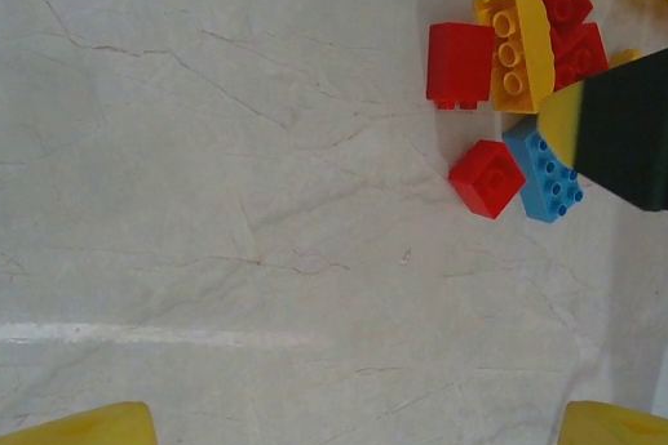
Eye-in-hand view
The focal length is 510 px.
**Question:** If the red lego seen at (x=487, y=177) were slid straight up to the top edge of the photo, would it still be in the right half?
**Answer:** yes

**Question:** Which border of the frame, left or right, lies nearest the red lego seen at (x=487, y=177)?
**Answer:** right

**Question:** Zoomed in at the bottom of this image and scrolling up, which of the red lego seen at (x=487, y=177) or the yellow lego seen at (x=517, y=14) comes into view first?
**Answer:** the red lego

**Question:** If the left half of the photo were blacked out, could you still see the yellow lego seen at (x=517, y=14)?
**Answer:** yes

